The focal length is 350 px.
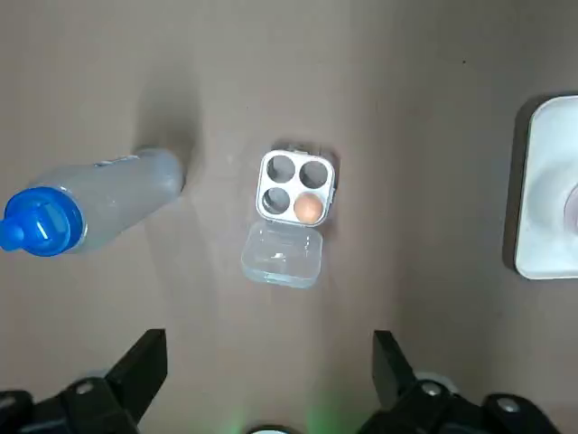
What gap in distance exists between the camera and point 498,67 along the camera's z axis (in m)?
0.467

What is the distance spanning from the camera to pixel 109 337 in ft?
2.062

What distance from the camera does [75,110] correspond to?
51.9cm

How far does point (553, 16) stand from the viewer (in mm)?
447

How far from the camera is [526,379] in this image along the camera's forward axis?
599mm

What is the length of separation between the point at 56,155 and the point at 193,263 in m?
0.270

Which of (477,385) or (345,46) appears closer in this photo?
(345,46)

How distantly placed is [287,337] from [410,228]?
277 millimetres

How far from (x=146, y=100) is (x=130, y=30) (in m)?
0.094

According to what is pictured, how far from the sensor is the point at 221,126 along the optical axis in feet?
1.681

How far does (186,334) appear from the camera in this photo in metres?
0.616

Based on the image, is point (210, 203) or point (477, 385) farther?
point (477, 385)

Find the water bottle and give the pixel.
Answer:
[89, 203]

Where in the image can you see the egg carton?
(296, 185)

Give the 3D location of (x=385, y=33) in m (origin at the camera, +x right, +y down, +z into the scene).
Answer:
(0.126, -0.251, 0.464)

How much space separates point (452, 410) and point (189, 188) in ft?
1.655

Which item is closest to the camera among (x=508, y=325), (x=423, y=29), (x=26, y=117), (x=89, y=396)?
(x=89, y=396)

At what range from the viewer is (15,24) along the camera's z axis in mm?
490

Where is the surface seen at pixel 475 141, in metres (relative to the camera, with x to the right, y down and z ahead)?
(0.263, -0.115, 0.496)
